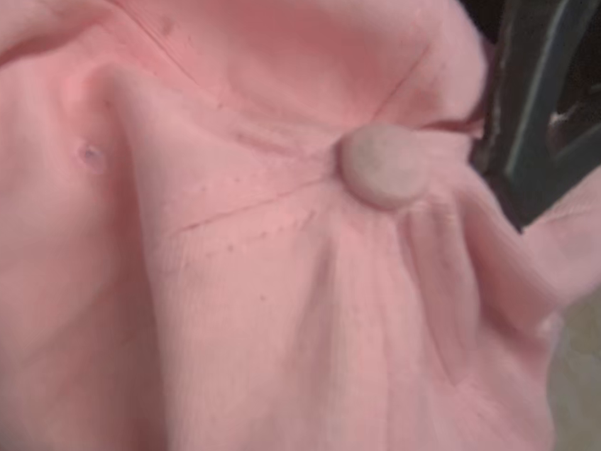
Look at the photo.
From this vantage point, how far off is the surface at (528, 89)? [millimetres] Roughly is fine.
99 mm
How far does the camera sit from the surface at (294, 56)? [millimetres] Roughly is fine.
93 mm
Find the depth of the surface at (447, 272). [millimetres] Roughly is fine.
95 mm
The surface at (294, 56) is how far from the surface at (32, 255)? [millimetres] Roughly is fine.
60 mm
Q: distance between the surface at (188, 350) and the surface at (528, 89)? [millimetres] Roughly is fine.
75 mm
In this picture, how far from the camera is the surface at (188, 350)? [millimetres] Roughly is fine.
73 mm
